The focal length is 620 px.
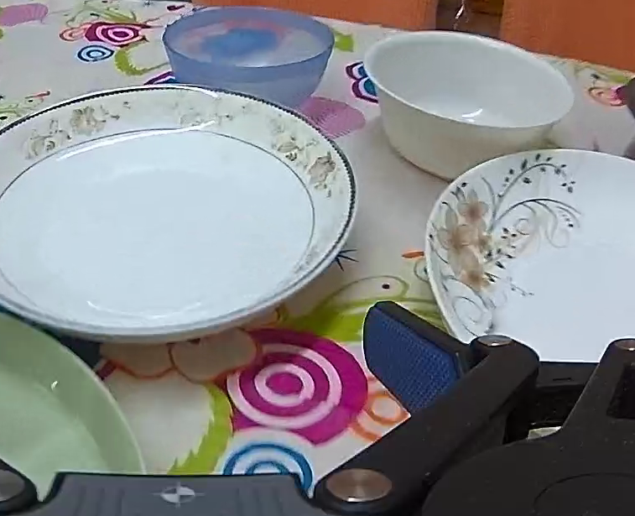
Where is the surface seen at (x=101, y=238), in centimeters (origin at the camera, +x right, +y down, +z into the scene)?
(-9.4, -0.7, 26.4)

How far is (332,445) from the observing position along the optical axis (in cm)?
20.3

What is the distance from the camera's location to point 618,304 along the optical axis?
0.262 metres

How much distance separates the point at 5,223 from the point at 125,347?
87 millimetres

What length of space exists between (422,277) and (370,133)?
0.390ft

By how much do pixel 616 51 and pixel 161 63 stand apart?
27.64 inches

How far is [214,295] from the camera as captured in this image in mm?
244

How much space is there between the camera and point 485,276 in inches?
10.28

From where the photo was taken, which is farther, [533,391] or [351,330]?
[351,330]

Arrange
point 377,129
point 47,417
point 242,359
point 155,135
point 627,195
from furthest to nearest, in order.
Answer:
point 377,129
point 155,135
point 627,195
point 242,359
point 47,417

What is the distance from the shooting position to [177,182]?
0.298m

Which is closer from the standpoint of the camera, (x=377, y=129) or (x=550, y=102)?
(x=550, y=102)

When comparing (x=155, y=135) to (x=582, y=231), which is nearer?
(x=582, y=231)

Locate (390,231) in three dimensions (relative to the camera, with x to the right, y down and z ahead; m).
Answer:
(0.034, -0.012, 0.291)

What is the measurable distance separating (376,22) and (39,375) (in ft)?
2.504

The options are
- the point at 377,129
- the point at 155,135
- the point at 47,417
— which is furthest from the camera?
the point at 377,129

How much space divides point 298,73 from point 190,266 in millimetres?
130

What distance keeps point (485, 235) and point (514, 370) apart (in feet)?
0.627

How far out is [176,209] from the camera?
0.935ft

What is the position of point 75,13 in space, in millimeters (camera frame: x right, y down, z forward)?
(-206, -211, 483)

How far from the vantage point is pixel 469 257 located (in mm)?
262

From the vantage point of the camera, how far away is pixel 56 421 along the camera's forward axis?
19.4 cm

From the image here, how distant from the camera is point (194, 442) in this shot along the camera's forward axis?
198mm
